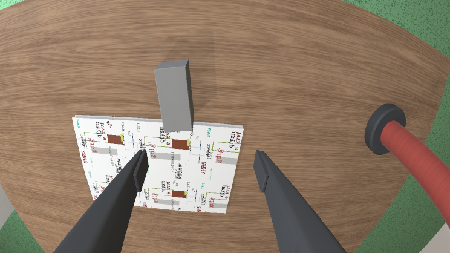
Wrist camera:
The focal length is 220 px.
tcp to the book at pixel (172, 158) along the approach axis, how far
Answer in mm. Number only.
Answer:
144
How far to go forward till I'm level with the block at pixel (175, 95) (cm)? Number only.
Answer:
11.1
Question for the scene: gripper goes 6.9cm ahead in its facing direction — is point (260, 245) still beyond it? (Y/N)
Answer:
Y
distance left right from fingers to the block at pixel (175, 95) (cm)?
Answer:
2.7 left
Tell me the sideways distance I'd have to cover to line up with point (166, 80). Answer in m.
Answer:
0.035 left
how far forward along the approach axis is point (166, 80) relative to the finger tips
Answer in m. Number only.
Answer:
0.111
